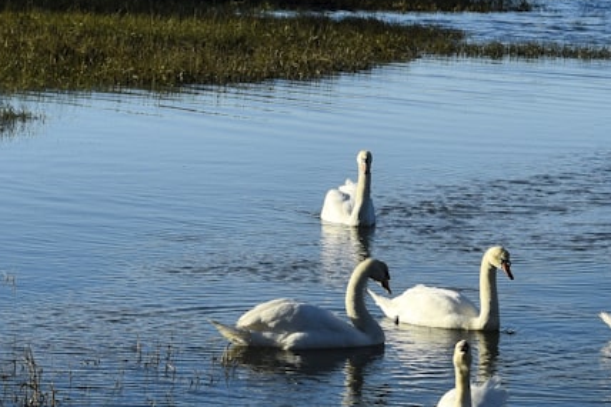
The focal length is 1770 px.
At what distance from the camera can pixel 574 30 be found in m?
38.9

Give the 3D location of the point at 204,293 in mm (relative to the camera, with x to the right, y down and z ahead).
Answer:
(-767, 687, 13682)

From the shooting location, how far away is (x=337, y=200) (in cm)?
1637

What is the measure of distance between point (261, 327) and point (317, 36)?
19963 mm

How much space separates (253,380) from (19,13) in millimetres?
20528

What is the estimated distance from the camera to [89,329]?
12.4 meters

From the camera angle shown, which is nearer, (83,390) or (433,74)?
(83,390)

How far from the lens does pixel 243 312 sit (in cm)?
1322

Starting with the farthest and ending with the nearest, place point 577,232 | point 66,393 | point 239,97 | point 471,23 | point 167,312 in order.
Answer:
1. point 471,23
2. point 239,97
3. point 577,232
4. point 167,312
5. point 66,393

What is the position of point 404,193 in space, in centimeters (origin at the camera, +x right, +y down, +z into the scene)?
(102, -10, 1820)

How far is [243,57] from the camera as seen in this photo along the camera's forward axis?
28.3 metres

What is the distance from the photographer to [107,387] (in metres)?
11.0

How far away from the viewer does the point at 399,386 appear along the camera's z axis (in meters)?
11.6

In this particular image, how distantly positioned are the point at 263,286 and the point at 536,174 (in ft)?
20.3

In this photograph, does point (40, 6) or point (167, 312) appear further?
point (40, 6)

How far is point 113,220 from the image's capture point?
16455mm

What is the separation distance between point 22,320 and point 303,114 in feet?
37.3

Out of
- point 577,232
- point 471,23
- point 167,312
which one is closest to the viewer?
point 167,312

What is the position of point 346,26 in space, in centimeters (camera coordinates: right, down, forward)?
(79, -343, 3427)

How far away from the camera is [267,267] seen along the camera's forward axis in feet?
48.5

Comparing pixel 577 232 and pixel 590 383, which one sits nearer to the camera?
pixel 590 383

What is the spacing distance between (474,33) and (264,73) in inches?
393

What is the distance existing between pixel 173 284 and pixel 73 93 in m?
11.7
